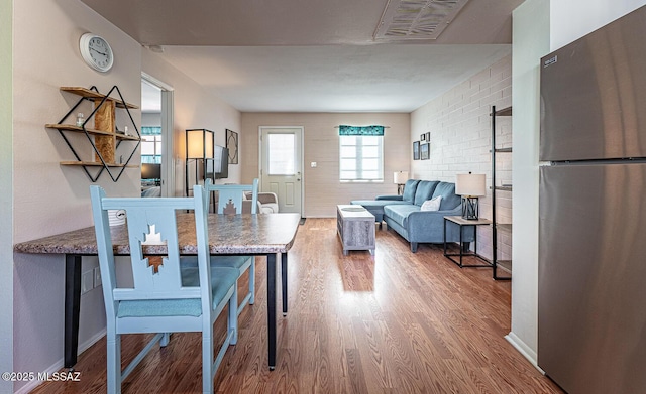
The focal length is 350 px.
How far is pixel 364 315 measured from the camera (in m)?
2.55

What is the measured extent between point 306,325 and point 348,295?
0.67m

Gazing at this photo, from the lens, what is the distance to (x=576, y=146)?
152 cm

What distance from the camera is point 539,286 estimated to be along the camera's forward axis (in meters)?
1.80

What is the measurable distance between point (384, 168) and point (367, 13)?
5.73 meters

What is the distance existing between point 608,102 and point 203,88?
5.01m

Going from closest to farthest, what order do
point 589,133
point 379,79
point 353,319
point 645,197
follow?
point 645,197 < point 589,133 < point 353,319 < point 379,79

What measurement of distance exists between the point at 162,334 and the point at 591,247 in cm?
223

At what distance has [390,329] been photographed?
234cm

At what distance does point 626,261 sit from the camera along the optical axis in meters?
1.27

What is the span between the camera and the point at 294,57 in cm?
392

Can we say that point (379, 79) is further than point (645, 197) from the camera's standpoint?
Yes

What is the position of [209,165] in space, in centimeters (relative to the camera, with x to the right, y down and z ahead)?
(-163, -45, 510)

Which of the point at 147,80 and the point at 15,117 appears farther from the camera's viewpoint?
the point at 147,80

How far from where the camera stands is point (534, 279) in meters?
1.96

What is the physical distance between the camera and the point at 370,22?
7.54ft

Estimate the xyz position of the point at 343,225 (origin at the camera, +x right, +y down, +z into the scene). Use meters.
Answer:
(0.26, 0.35, 4.44)

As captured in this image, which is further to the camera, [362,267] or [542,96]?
[362,267]

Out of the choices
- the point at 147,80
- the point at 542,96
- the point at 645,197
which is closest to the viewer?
the point at 645,197

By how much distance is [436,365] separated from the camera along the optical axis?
6.22ft

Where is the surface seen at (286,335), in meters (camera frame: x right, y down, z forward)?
(-0.23, 0.88, 2.25)

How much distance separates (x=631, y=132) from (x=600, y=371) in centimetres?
92

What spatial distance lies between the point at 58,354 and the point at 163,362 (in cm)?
53
